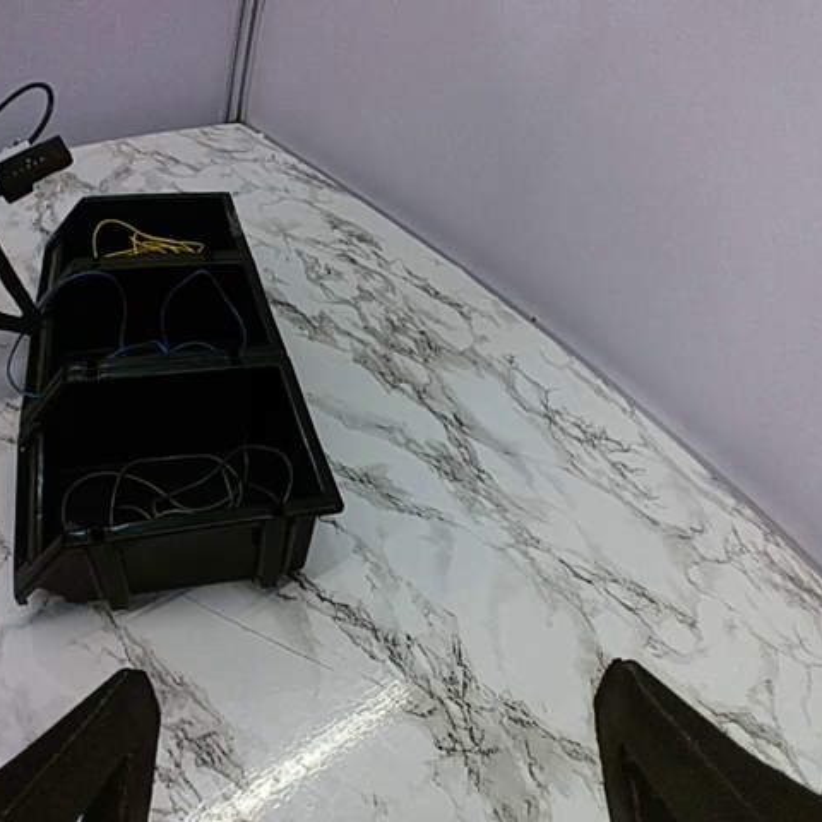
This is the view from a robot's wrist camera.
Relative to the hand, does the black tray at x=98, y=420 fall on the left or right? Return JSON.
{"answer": "left"}
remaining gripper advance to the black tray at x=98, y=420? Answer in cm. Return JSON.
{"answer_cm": 23.8}
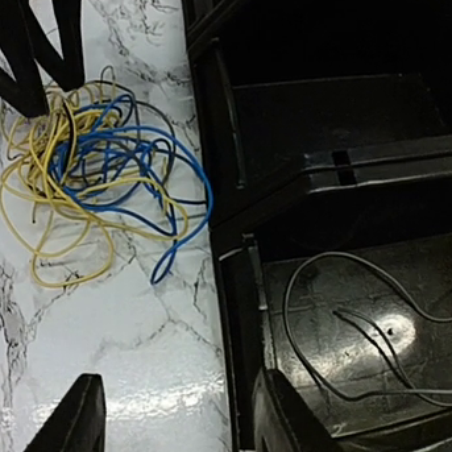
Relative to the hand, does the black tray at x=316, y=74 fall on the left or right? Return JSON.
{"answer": "right"}
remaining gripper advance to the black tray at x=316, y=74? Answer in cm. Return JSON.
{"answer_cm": 22.7}
